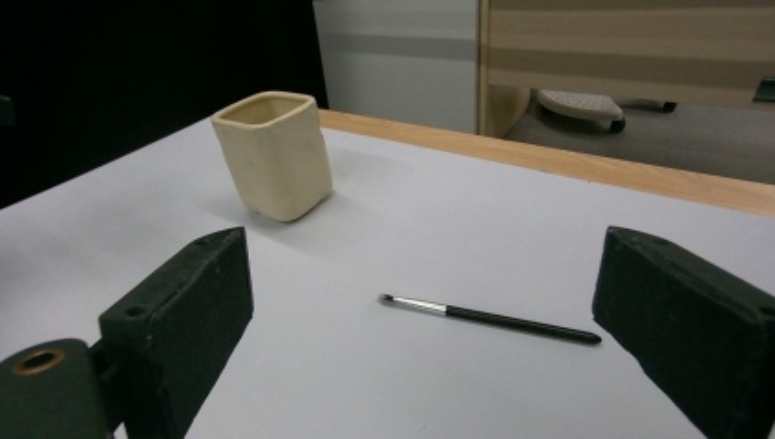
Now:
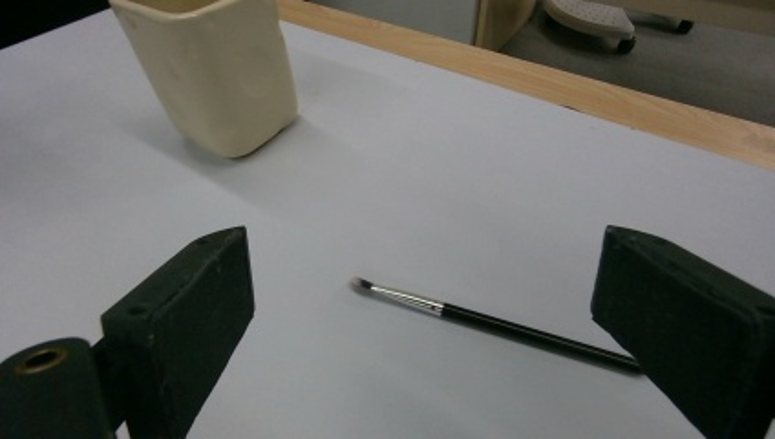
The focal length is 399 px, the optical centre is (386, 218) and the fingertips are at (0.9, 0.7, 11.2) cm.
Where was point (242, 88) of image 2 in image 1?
[296, 170]
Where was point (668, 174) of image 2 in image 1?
[619, 211]
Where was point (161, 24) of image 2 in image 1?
[246, 132]
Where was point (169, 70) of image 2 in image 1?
[247, 161]
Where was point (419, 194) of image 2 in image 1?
[429, 237]
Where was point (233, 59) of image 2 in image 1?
[291, 151]
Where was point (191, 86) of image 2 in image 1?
[262, 170]
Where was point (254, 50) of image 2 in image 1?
[305, 145]
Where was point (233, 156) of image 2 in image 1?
[286, 220]
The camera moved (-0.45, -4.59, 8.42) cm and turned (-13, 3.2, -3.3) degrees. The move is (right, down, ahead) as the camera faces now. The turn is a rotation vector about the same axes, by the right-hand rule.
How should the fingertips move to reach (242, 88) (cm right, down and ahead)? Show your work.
In image 1: (296, 170)
Lens distortion: small
Corrected for the turn = (296, 170) rotated by (13, -3.2, 3.3) degrees = (272, 66)
Shift in x = 272 - 242 = 30 px
Pixels from centre = 272 - 386 = -114 px
Depth = (focal length * move right - pixels from centre * move ahead) / shift = (399 * (-0.45) - (-114) * 8.42) / 30 = (-179.55 - (-959.88)) / 30 = 780.33 / 30 = 26.0 cm
Right of the camera = (x - centre x) * depth / focal length = (242 - 386) * 26.0 / 399 = -9.4 cm
Down from the camera = (y - centre y) * depth / focal length = (88 - 218) * 26.0 / 399 = -8.5 cm
From the fingertips = (right, down, depth) - fingertips = (-9.4, -8.5, 26.0) - (0.9, 0.7, 11.2) = (-10.3, -9.2, 14.8) cm
Would closing now pinch that exact spot? no
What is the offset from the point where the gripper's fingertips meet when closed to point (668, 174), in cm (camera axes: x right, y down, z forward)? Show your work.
In image 1: (619, 211)
Lens distortion: small
Corrected for the turn = (619, 211) rotated by (13, -3.2, 3.3) degrees = (598, 133)
Shift in x = 598 - 668 = -70 px
Pixels from centre = 598 - 386 = 212 px
Depth = (focal length * move right - pixels from centre * move ahead) / shift = (399 * (-0.45) - 212 * 8.42) / (-70) = (-179.55 - 1785.04) / (-70) = -1964.59 / (-70) = 28.1 cm
Right of the camera = (x - centre x) * depth / focal length = (668 - 386) * 28.1 / 399 = 19.9 cm
Down from the camera = (y - centre y) * depth / focal length = (174 - 218) * 28.1 / 399 = -3.1 cm
From the fingertips = (right, down, depth) - fingertips = (19.9, -3.1, 28.1) - (0.9, 0.7, 11.2) = (19.0, -3.8, 16.9) cm
Would closing now pinch that exact spot? no
